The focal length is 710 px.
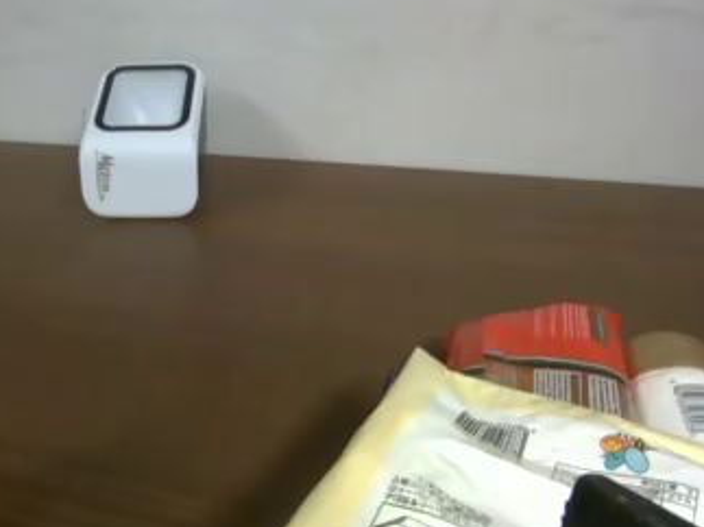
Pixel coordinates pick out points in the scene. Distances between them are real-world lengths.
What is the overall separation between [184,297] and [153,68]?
23.0 centimetres

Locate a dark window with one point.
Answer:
(149,96)

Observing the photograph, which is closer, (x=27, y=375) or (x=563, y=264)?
(x=27, y=375)

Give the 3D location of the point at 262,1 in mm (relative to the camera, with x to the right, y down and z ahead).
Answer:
(-74, -216, 574)

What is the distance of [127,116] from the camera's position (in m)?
0.525

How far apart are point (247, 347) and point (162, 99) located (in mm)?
244

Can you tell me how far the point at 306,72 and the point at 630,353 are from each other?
0.362 metres

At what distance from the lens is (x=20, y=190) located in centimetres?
56.5

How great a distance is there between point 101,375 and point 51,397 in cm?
3.0

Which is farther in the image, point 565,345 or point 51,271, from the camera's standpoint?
point 51,271

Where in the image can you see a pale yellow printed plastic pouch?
(548, 512)

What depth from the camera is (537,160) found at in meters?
0.620

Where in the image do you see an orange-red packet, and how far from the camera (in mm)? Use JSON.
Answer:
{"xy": [537, 334], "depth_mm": 343}

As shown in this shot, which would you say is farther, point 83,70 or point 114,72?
point 83,70

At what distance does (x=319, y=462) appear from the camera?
33.1 cm

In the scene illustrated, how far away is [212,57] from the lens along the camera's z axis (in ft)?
1.976

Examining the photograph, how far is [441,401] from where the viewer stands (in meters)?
0.284

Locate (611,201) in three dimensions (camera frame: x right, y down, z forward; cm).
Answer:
(19.4, -4.8, 59.1)

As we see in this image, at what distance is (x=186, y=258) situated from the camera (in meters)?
0.482

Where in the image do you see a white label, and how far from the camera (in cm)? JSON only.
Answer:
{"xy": [692, 395], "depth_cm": 31.5}

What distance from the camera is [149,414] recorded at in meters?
0.348
